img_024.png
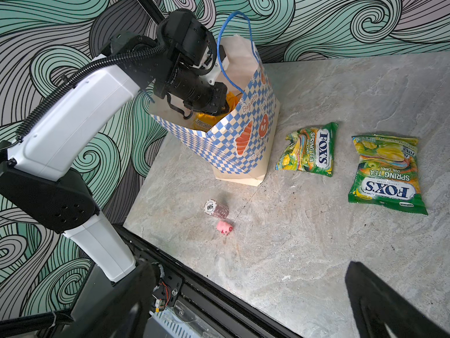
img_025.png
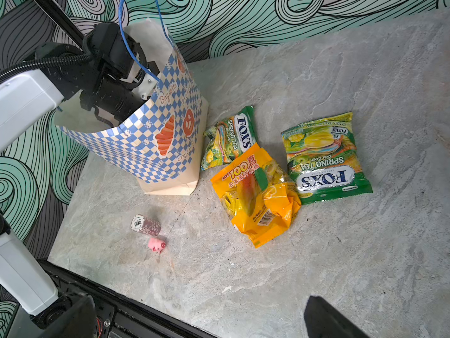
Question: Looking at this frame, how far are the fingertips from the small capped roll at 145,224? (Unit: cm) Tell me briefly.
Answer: 43.9 cm away.

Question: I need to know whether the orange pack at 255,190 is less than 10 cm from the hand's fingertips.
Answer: No

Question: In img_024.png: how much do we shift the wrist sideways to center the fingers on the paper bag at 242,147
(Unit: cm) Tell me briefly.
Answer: 0.8 cm left, approximately.

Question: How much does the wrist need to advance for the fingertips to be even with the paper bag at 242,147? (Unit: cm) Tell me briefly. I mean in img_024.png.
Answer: Something like 32.3 cm.

